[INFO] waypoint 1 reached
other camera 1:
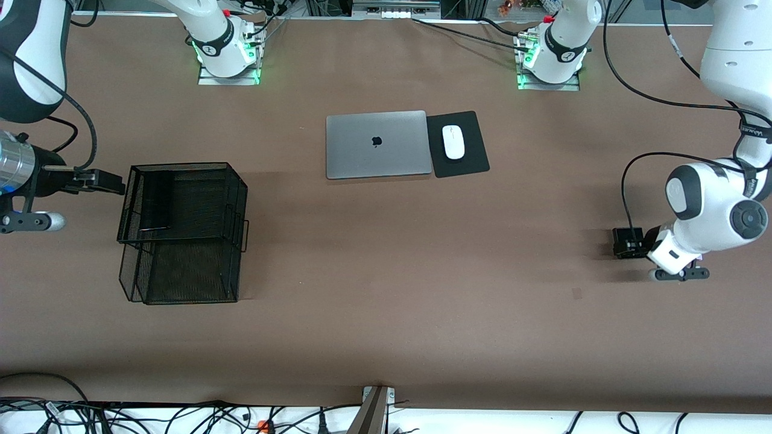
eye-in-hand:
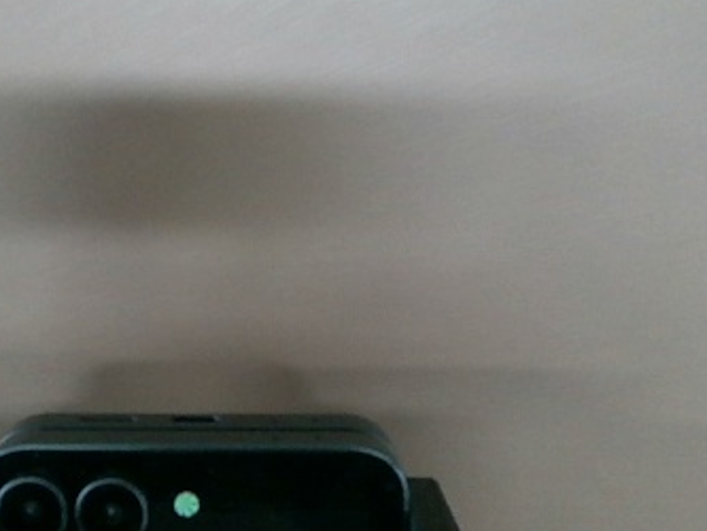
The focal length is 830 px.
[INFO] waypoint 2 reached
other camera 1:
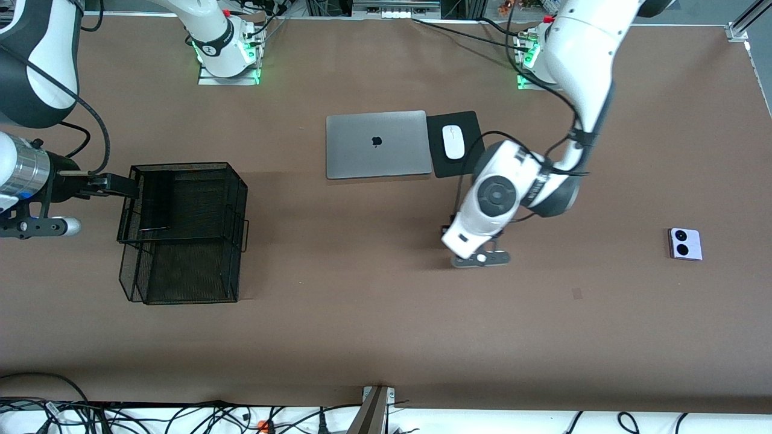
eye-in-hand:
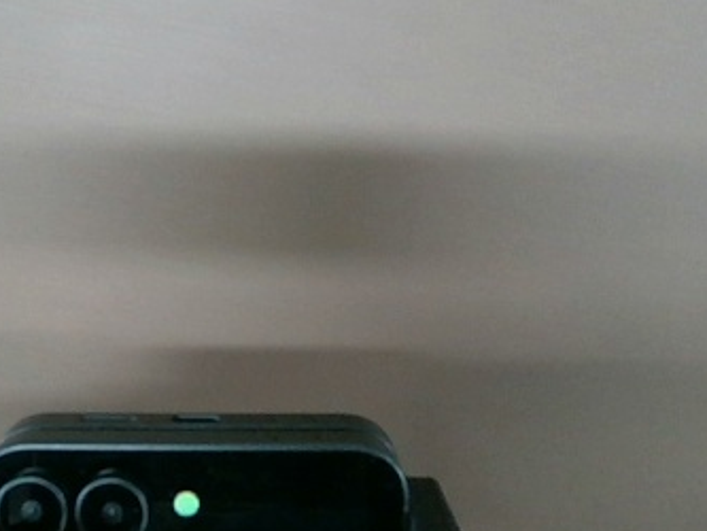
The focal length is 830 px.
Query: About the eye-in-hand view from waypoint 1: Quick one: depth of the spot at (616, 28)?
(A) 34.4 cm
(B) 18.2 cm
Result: (B)
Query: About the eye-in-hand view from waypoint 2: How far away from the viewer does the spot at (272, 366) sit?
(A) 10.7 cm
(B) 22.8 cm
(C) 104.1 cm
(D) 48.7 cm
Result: (B)
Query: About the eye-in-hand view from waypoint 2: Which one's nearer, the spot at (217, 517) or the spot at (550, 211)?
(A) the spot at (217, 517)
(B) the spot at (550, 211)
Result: (A)
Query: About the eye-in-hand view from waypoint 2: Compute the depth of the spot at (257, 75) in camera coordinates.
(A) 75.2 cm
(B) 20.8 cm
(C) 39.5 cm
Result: (B)
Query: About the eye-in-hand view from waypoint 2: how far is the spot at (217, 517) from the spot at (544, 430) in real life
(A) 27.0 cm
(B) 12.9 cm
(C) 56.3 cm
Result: (B)
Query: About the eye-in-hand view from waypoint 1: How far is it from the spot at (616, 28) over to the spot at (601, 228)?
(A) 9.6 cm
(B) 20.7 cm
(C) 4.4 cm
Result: (C)
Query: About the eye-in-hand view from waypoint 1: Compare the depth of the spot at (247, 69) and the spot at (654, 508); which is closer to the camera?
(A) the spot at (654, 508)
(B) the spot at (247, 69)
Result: (B)
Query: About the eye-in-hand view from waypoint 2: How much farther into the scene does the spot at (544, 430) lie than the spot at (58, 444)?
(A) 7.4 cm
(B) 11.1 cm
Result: (B)
